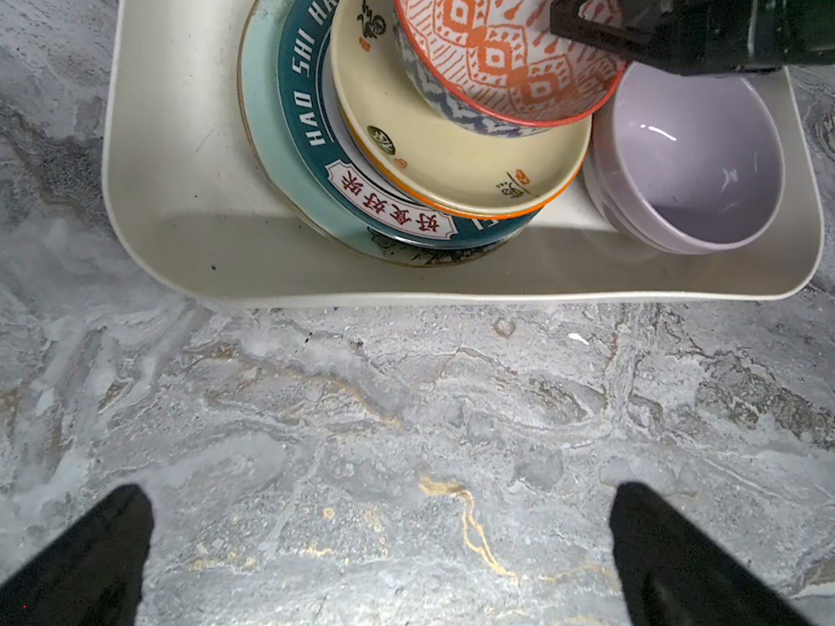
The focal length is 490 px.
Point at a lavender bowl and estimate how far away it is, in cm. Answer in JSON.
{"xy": [699, 164], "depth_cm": 31.3}
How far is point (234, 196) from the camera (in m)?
0.268
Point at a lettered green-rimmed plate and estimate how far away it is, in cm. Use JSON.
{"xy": [302, 58], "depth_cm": 25.9}
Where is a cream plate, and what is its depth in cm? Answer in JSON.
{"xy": [423, 134], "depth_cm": 25.9}
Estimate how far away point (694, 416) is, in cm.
31.2
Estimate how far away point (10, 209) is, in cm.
24.0
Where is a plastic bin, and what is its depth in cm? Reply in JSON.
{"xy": [191, 58], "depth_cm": 27.9}
